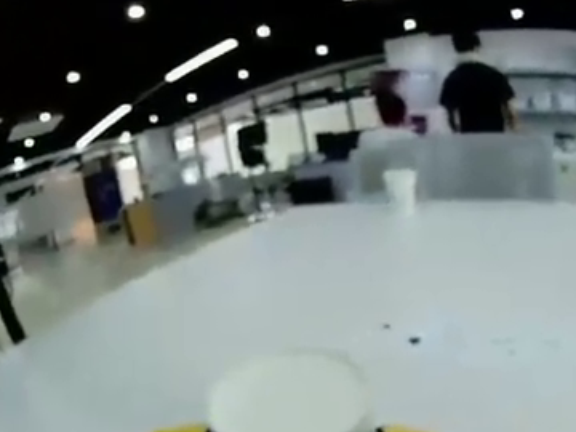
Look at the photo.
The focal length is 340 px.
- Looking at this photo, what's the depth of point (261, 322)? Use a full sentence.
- The z-distance from the camera to point (261, 322) is 334 millimeters.
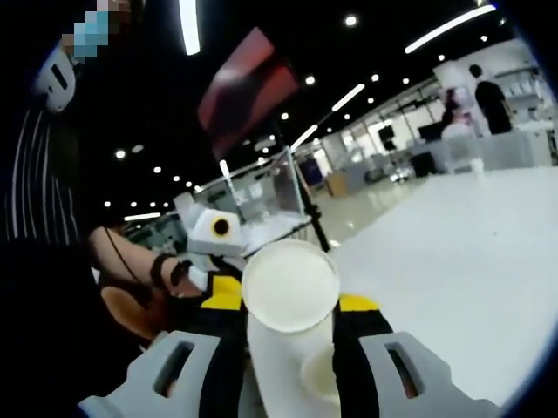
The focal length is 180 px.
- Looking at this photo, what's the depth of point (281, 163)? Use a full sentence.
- The z-distance from the camera to point (281, 163) is 681 millimeters.
